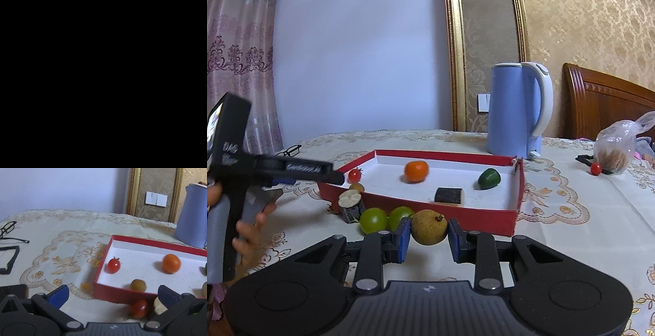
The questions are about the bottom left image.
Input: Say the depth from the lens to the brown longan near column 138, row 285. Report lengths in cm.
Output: 20.2 cm
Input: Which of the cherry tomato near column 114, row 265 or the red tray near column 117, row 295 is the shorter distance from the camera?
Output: The red tray
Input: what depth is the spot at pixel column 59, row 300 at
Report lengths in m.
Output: 0.115 m
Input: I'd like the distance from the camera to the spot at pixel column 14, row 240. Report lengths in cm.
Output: 36.1 cm
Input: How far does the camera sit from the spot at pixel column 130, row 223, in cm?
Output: 58.1 cm
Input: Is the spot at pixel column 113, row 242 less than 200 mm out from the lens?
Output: No
